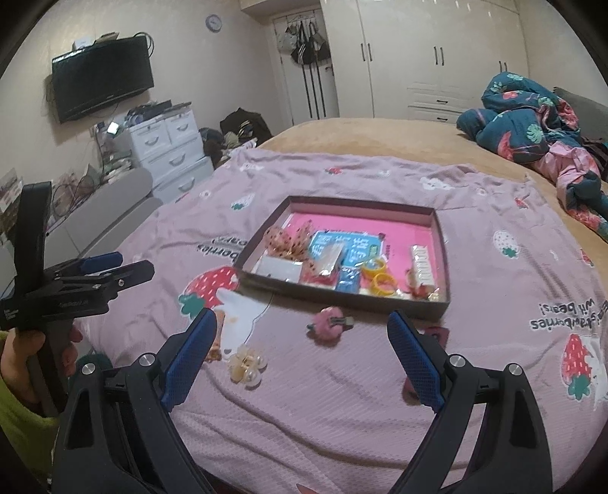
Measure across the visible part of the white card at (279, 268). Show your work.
Real size: about 6.4 cm
Edge pixels: (258, 264), (300, 273)
Apparent size = sqrt((300 - 258)^2 + (273 - 264)^2) = 43 px
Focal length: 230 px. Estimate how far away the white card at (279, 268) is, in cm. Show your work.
Depth = focal length * real size / apparent size = 230 * 6.4 / 43 = 34.2 cm
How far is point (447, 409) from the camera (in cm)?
4.8
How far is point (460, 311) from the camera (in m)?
0.251
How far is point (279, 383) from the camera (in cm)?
22.4
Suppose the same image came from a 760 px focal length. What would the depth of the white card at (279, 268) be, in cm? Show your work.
Depth = focal length * real size / apparent size = 760 * 6.4 / 43 = 113.1 cm
